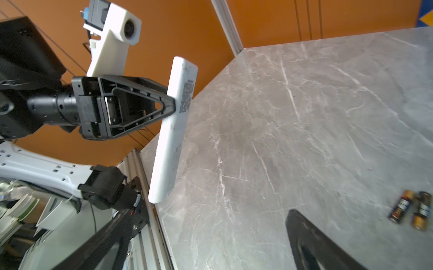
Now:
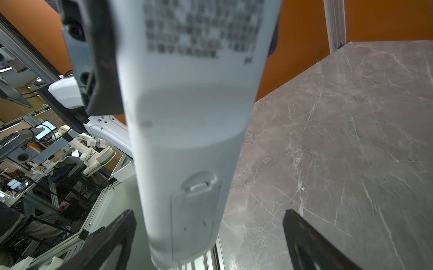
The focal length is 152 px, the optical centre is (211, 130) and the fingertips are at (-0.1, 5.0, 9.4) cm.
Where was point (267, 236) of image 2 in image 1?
[200, 207]
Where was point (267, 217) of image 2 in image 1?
[199, 194]
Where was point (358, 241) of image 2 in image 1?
[251, 182]
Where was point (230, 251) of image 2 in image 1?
[175, 234]
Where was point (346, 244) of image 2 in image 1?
[246, 187]
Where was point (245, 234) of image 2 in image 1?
[185, 214]
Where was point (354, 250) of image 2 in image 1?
[250, 189]
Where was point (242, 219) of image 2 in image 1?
[182, 204]
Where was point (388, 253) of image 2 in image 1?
[265, 181]
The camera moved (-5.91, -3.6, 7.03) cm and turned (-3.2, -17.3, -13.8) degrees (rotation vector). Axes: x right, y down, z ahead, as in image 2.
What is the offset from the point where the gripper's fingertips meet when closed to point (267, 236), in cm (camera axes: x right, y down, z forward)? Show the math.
Match in image 1: (200, 207)
Lens distortion: small
With the camera's turn undone = (200, 207) rotated by (3.2, 17.3, 13.8) degrees = (229, 198)
Disparity in x = 229 - 267 = -38 px
Pixels from centre = 229 - 211 = 18 px
Depth = (focal length * move right - pixels from centre * move ahead) / disparity = (152 * (-5.91) - 18 * 7.03) / (-38) = (-898.32 - 126.54) / (-38) = -1024.86 / (-38) = 27.0 cm
Right of the camera ≈ 10.1 cm
Down from the camera ≈ 17.6 cm
From the fingertips = (right, down, depth) - fingertips = (10.1, 17.6, 27.0) - (-0.1, 5.0, 9.4) = (10.2, 12.6, 17.6) cm
Is that point where the fingertips would close? no
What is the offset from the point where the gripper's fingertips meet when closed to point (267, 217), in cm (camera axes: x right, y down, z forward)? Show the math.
Match in image 1: (199, 194)
Lens distortion: small
With the camera's turn undone = (199, 194) rotated by (3.2, 17.3, 13.8) degrees = (231, 186)
Disparity in x = 231 - 267 = -36 px
Pixels from centre = 231 - 211 = 20 px
Depth = (focal length * move right - pixels from centre * move ahead) / disparity = (152 * (-5.91) - 20 * 7.03) / (-36) = (-898.32 - 140.6) / (-36) = -1038.92 / (-36) = 28.9 cm
Right of the camera ≈ 10.7 cm
Down from the camera ≈ 15.6 cm
From the fingertips = (right, down, depth) - fingertips = (10.7, 15.6, 28.9) - (-0.1, 5.0, 9.4) = (10.8, 10.6, 19.5) cm
Is that point where the fingertips would close? no
